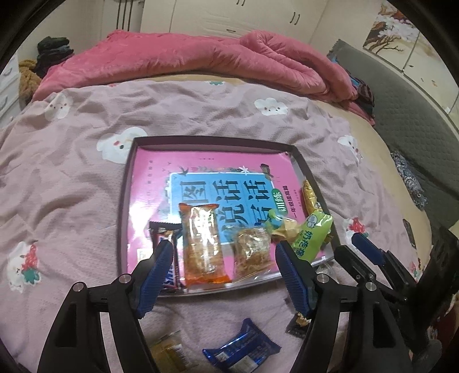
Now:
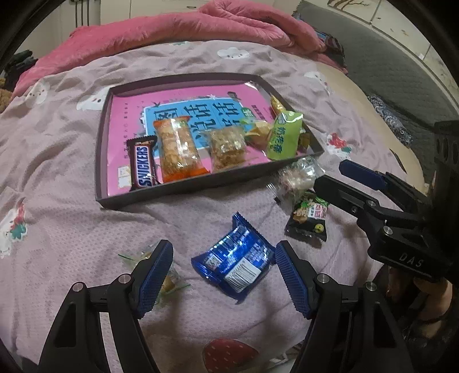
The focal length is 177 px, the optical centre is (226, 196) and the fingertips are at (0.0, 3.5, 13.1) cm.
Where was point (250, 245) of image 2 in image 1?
[254, 347]
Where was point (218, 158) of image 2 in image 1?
[242, 265]
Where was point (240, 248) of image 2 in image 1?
[245, 348]
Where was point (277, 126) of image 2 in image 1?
[305, 228]
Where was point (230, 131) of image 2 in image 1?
[258, 233]
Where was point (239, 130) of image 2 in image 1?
[267, 232]
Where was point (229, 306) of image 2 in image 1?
out of view
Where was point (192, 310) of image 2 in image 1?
out of view
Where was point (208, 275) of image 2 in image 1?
[215, 364]
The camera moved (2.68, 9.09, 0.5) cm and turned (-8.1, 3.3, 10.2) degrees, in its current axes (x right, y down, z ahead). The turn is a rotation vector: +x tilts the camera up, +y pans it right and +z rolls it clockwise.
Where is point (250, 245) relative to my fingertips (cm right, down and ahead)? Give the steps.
In image 1: (254, 347)
Lens distortion: too large to triangulate
Depth by eye ≈ 16.1 cm
Right of the camera = (x − centre x) × depth / focal length = (250 − 226) × 16.1 / 177 = 2.2 cm
Down from the camera = (y − centre y) × depth / focal length = (245 − 196) × 16.1 / 177 = 4.5 cm
Offset = (right, down, depth) − fingertips = (2.2, 4.5, 16.1) − (0.0, 3.5, 13.1) = (2.2, 1.0, 3.0) cm
Would closing now pinch that exact spot? no
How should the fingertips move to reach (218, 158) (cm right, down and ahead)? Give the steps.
In image 1: (242, 265)
Lens distortion: small
With the camera's turn undone = (242, 265) rotated by (8.1, -3.3, -10.2) degrees = (241, 235)
Shift in y = 235 − 158 = 77 px
Pixels from centre = 235 − 196 = 39 px
Depth = (focal length × move down − pixels from centre × move ahead) / shift = (177 × 9.09 − 39 × 0.5) / 77 = (1608.93 − 19.5) / 77 = 1589.43 / 77 = 20.6 cm
Right of the camera = (x − centre x) × depth / focal length = (218 − 226) × 20.6 / 177 = -0.9 cm
Down from the camera = (y − centre y) × depth / focal length = (158 − 196) × 20.6 / 177 = -4.4 cm
Offset = (right, down, depth) − fingertips = (-0.9, -4.4, 20.6) − (0.0, 3.5, 13.1) = (-0.9, -7.9, 7.5) cm
Would closing now pinch that exact spot? no
